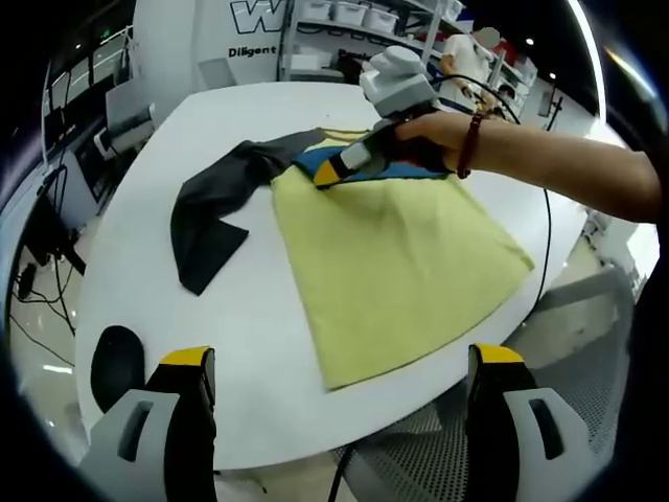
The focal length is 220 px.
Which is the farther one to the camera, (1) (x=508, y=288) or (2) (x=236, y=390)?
(1) (x=508, y=288)

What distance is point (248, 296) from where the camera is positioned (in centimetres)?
18.8

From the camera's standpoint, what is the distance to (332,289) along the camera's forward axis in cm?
20.5

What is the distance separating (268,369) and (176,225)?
0.191 meters

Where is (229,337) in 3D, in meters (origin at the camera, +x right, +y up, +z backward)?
(-0.093, -0.072, -0.161)

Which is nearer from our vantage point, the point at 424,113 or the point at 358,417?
the point at 358,417

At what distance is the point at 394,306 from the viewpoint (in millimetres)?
203

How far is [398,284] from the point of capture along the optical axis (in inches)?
8.63

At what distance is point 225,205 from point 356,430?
10.80 inches

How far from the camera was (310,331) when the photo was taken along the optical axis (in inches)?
7.04

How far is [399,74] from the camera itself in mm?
163

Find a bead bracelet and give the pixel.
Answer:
(474, 144)

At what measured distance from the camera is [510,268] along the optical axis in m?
0.267

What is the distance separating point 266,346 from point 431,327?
6.00 inches

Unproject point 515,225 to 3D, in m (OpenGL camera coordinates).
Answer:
(0.365, 0.054, -0.351)

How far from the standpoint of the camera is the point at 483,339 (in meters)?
0.193

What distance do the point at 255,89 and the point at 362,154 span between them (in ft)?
2.657

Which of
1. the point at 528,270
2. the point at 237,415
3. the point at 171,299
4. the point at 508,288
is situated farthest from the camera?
the point at 528,270
